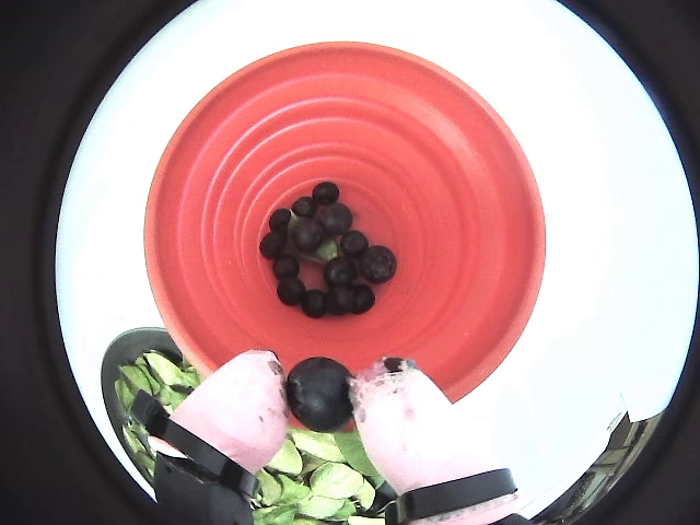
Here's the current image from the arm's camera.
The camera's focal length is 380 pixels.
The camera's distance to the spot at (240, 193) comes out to 17.8 cm.
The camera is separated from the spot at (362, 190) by 18.7 cm.
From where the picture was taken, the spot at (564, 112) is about 18.7 cm away.
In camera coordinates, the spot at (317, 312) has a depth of 17.5 cm.
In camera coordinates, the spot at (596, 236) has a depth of 18.3 cm.
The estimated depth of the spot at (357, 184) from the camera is 18.7 cm.
